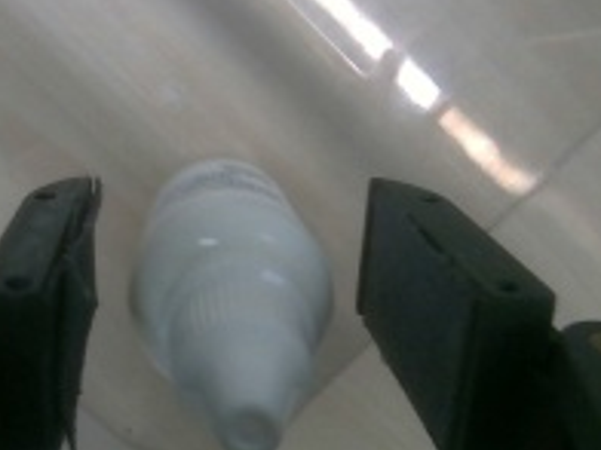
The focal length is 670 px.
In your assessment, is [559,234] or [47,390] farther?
[559,234]

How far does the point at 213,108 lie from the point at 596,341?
95 millimetres

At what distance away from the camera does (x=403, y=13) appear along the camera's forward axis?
0.490ft

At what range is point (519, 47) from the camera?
0.156 m

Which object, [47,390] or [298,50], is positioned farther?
[298,50]

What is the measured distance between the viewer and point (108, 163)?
0.479 feet

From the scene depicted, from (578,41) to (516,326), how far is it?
10.3 centimetres

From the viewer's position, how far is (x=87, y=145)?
0.473 ft

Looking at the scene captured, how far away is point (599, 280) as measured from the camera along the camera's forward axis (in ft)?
0.569

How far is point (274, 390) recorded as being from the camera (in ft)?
0.284

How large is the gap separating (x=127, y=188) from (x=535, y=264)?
0.317 ft

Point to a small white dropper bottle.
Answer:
(231, 295)

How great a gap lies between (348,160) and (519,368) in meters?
0.084

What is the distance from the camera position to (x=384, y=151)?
157mm

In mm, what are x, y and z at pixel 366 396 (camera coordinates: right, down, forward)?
(15, 42, 171)

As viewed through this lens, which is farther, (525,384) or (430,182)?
(430,182)

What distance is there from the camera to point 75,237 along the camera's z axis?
0.285ft

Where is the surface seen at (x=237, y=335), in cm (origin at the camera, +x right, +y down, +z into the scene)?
(-0.7, 1.2, 7.4)
